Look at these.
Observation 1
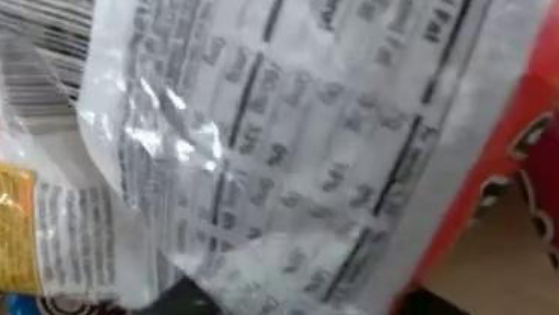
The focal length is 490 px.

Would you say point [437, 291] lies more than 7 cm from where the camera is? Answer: yes
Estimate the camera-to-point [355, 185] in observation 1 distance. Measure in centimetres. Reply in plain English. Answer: Somewhere near 7.1 cm.
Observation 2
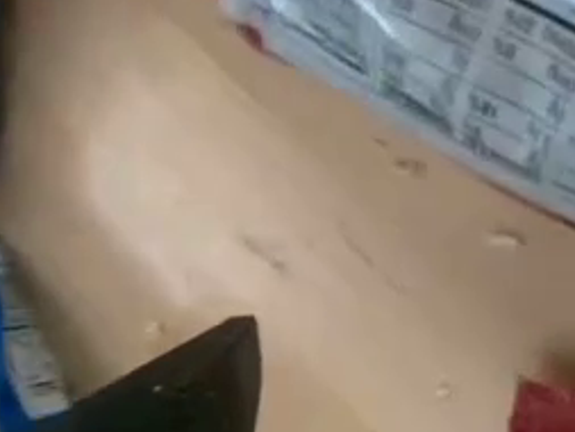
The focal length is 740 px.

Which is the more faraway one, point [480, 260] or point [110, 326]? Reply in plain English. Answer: Point [110, 326], I'd say.
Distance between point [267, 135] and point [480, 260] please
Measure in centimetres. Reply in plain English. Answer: 6.2 cm or so.
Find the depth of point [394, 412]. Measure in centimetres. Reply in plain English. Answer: About 17.9 cm from the camera.
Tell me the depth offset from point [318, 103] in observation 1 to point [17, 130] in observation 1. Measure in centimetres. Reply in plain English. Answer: Just about 2.9 cm.
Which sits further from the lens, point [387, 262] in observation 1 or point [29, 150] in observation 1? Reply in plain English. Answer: point [29, 150] in observation 1
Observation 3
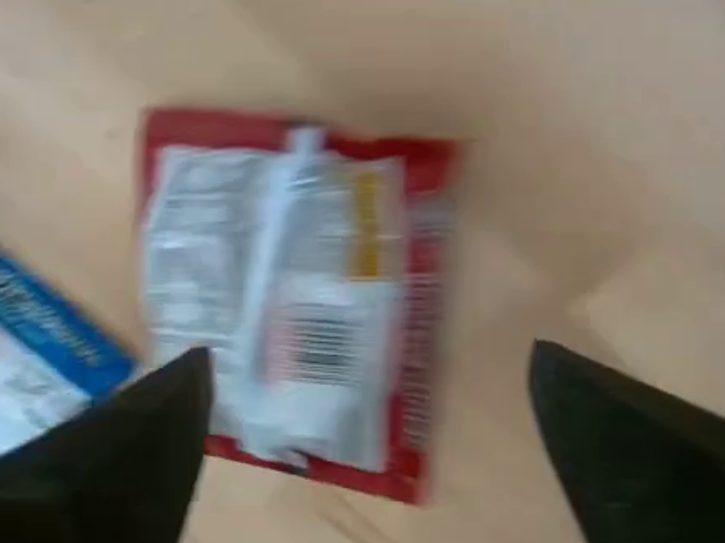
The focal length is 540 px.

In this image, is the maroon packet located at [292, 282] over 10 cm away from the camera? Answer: yes
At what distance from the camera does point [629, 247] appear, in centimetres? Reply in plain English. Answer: Estimated at 20.1 cm.
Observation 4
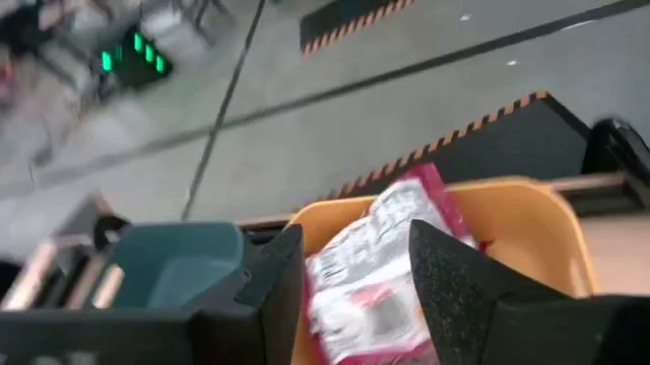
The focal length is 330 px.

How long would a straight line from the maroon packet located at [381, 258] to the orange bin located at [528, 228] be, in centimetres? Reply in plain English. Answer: roughly 13.1 cm
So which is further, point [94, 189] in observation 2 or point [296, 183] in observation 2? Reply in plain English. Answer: Point [94, 189] in observation 2 sits farther back.
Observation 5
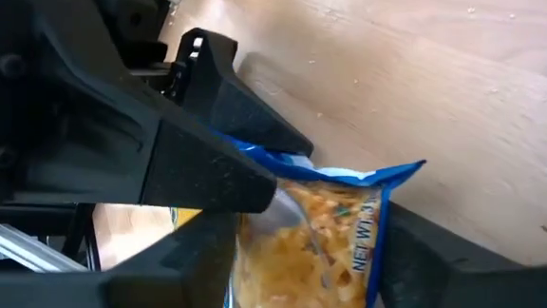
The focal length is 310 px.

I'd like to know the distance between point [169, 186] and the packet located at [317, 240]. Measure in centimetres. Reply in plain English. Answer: Around 4.6 cm.
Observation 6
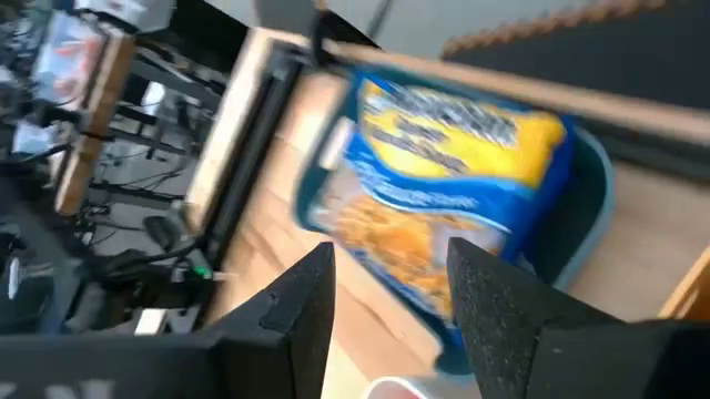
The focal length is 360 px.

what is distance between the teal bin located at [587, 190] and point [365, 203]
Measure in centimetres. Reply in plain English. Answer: They're about 12.5 cm apart.
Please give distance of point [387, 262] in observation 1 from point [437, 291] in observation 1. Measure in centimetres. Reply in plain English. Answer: It comes to 5.1 cm.
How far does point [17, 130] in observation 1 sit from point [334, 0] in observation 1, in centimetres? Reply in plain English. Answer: About 7.1 cm apart.
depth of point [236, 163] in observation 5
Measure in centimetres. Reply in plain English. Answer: Roughly 9.1 cm.
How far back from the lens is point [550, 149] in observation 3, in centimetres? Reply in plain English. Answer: Roughly 19.4 cm.
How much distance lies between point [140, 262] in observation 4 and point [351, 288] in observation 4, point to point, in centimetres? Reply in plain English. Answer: Best guess: 32.2 cm.
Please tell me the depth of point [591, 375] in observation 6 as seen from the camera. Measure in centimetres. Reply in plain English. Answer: About 5.0 cm.
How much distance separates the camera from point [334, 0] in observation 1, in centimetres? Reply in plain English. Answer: 6.6 cm or so.
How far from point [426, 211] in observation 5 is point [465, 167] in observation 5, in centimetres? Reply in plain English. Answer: Estimated: 1.9 cm.
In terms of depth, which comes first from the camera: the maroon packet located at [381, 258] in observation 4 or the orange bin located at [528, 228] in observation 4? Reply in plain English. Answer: Pretty sure it's the maroon packet.
